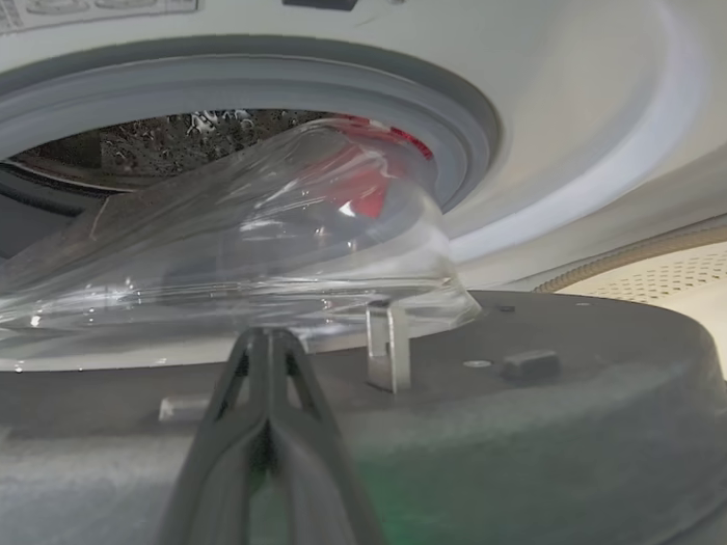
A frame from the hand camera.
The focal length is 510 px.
> Give me the depth of pixel column 681, row 22. Measure in mm. No need to be exact.
approximately 163 millimeters
> Depth check: which is nearer the camera, pixel column 435, row 63 or pixel column 252, row 38?
pixel column 252, row 38
> How far away from the viewer does pixel column 434, row 33 sit, in mm? No need to be exact.
approximately 177 millimeters
> i need the depth for pixel column 547, row 11
Measure in mm. No need to be exact.
approximately 169 millimeters
> I'd like the distance from the camera to pixel column 520, row 111. Measure in mm. No need to be exact.
approximately 233 millimeters
> Distance of pixel column 520, row 111 relative to pixel column 547, row 11, in mm? No need to be exact.
approximately 65 millimeters
> Camera-to-pixel column 600, row 61 range, in mm? No need to be exact.
approximately 196 millimeters
